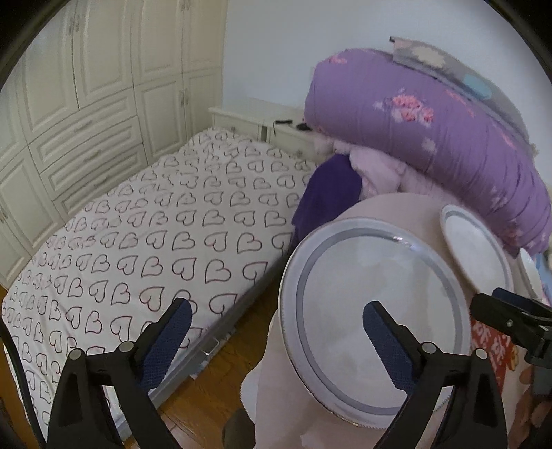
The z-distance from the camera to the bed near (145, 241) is sixty-two centimetres.
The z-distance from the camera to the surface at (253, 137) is ninety-nine centimetres.
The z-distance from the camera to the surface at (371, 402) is eleven centimetres.
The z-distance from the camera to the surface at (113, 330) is forty-three centimetres.
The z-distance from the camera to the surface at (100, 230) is sixty-one centimetres.
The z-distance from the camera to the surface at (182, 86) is one hundred seven centimetres.
